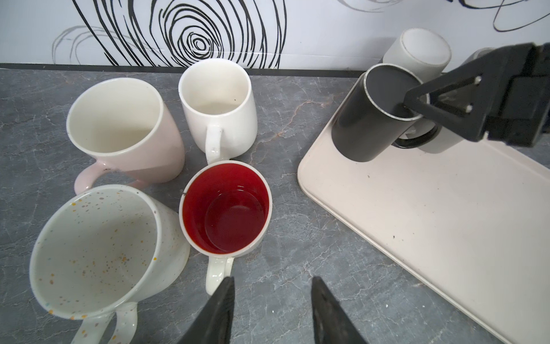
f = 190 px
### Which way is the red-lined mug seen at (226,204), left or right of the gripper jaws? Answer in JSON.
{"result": "left"}

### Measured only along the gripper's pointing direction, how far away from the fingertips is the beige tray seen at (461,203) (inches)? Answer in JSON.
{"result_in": 6.8}

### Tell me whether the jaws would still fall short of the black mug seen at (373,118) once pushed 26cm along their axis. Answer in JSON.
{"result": false}

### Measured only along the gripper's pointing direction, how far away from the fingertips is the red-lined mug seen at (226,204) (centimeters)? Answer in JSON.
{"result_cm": 14.6}

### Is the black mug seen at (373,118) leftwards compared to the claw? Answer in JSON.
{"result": false}

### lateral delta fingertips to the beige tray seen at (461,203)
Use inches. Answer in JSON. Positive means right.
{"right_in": 11.1}

